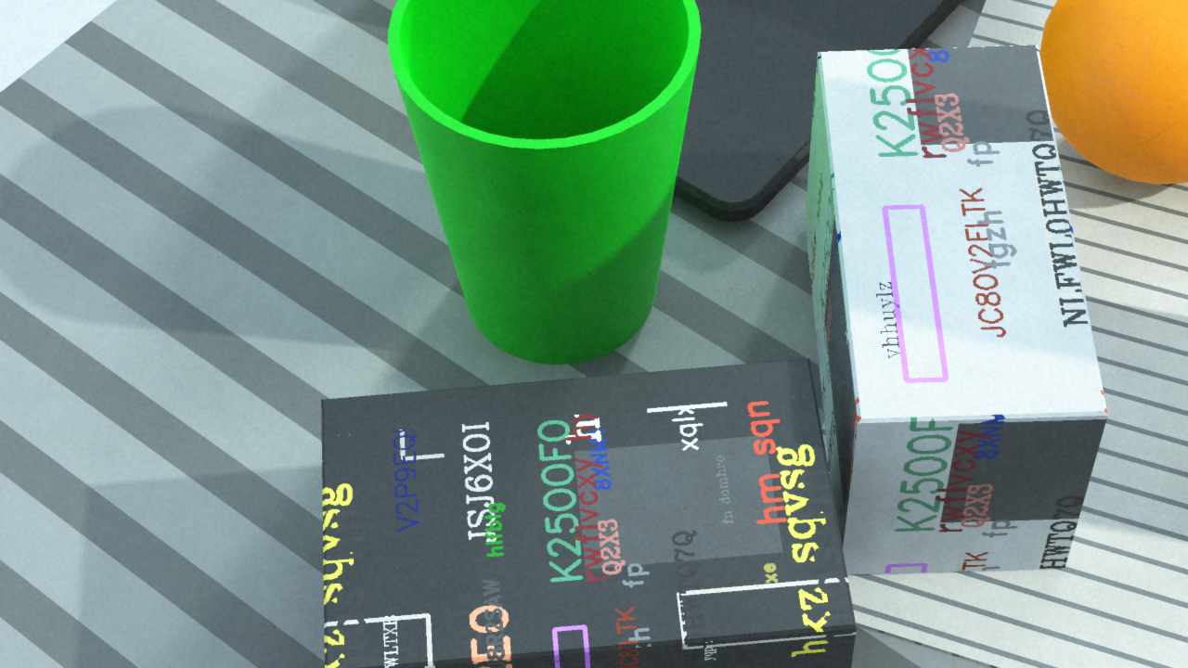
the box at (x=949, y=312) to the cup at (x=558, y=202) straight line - 4.1 inches
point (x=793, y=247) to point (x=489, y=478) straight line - 6.3 inches
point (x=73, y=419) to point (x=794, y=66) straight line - 9.7 inches
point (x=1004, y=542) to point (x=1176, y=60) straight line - 5.8 inches
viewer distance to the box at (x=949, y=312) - 22.0 inches
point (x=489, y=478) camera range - 21.6 inches
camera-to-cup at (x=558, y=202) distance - 22.5 inches
